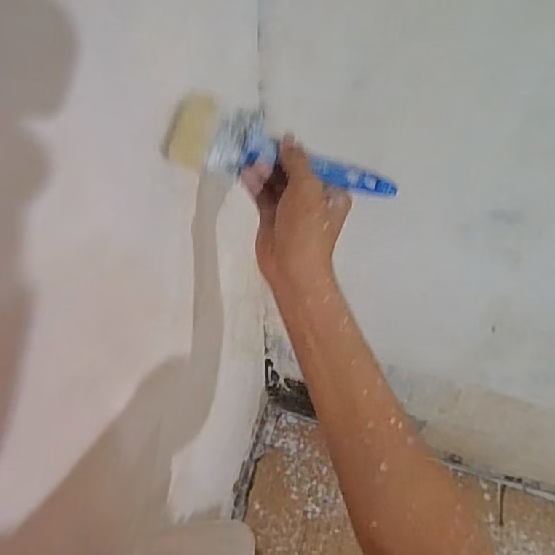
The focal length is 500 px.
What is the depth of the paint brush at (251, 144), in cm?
41.8
